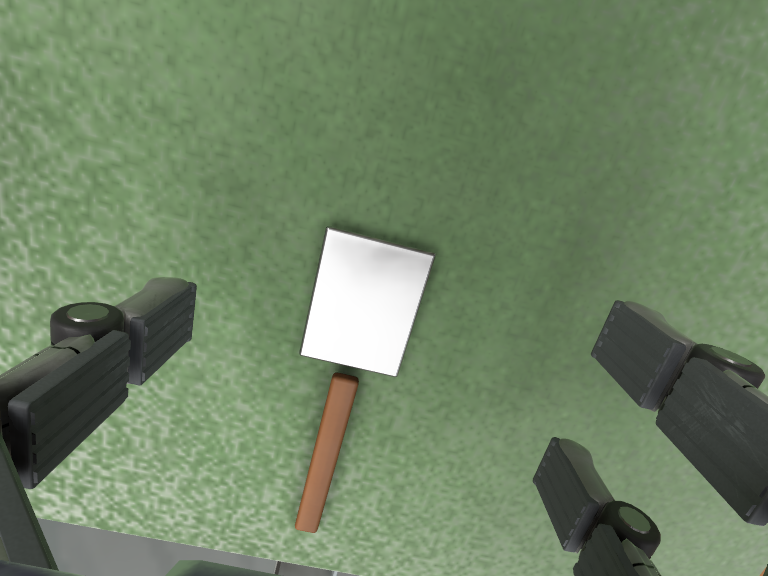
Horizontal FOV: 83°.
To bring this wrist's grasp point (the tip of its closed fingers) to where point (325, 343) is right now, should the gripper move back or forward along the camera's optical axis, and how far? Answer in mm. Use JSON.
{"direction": "forward", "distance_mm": 42}

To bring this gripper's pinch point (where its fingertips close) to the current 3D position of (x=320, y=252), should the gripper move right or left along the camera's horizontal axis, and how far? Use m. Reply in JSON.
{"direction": "left", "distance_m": 0.026}

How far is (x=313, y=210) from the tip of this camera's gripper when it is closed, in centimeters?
6.5

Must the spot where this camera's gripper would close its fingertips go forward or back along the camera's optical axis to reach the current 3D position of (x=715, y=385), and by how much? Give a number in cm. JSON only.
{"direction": "back", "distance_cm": 5.2}

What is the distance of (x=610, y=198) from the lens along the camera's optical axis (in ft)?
0.55

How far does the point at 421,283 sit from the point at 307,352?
0.06 metres

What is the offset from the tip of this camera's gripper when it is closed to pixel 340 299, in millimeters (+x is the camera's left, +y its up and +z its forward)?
(19, 17, 34)

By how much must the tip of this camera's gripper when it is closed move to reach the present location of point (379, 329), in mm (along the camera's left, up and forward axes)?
(3, 5, 39)

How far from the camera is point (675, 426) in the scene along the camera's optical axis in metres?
0.10

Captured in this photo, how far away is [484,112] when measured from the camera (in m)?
0.16

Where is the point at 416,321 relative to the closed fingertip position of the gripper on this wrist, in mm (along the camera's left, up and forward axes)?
(-13, 8, 41)

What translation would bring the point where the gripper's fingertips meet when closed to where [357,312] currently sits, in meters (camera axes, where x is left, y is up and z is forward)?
(0.012, 0.012, 0.036)

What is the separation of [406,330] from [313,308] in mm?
40

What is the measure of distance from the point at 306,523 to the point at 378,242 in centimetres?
14.9

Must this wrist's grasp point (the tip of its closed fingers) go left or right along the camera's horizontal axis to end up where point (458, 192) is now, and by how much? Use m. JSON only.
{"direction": "right", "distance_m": 0.028}

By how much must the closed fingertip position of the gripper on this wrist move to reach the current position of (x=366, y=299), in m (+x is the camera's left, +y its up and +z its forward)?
(0.008, 0.017, 0.034)

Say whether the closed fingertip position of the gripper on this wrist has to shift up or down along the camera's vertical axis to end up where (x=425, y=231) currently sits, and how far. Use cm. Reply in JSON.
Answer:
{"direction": "up", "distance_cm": 4.5}

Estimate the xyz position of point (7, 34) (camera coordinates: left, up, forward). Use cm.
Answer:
(13.0, 8.8, 15.0)

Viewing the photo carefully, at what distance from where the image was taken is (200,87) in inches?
6.12

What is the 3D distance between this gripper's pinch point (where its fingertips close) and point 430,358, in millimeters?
52
